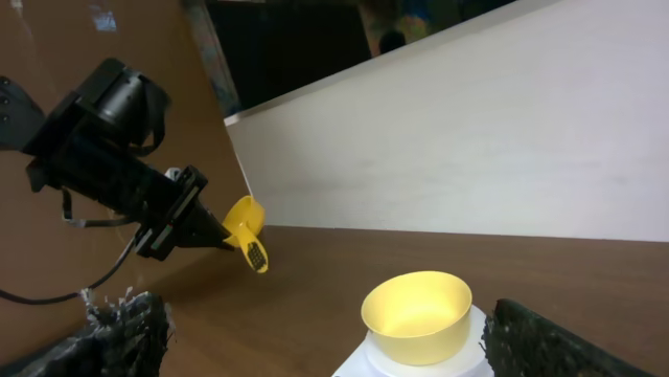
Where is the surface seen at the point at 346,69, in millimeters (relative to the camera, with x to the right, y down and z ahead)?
(33, -260, 745)

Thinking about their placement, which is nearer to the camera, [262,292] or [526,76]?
[526,76]

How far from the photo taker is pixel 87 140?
0.31m

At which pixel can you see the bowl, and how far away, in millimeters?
(417, 315), 408 millimeters

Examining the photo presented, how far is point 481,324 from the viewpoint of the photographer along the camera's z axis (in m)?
0.37

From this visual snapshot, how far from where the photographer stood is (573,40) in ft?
1.56

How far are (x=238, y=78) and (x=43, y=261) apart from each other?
27.51 inches

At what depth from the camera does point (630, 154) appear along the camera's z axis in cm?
47.6

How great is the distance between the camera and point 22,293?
0.75 m

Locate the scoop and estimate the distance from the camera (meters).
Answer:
(249, 240), 0.364 meters

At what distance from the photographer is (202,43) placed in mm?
1065

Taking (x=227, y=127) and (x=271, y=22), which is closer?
(x=271, y=22)

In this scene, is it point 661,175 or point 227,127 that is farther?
point 227,127

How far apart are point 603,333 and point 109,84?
56.7 centimetres

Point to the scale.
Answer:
(355,368)

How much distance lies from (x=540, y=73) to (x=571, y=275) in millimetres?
300

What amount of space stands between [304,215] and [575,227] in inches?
26.23

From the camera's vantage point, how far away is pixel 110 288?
85.4 centimetres

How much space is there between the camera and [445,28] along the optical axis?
59.1 centimetres

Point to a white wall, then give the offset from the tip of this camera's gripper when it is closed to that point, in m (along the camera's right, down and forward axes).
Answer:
(502, 137), offset (0.293, -0.121, 0.486)

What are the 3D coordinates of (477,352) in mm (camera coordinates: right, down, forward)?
(145, 164, 337)
